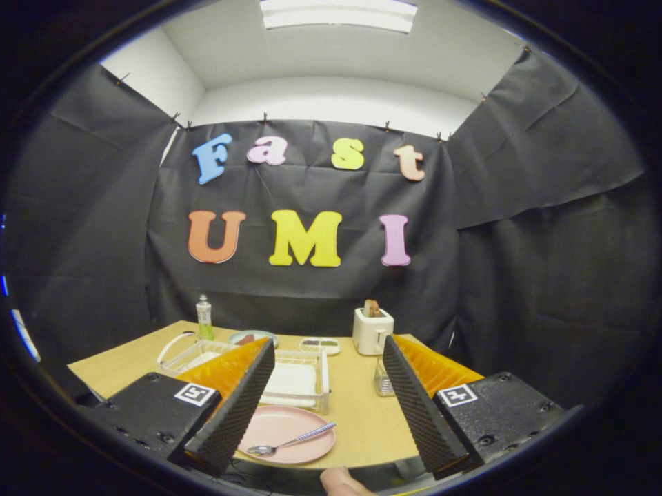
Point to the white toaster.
372,329
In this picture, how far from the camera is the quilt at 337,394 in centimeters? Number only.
not in this picture
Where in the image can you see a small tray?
320,344
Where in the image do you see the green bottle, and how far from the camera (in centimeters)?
204,318, 70.8 cm
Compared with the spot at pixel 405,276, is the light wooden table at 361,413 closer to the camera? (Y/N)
Y
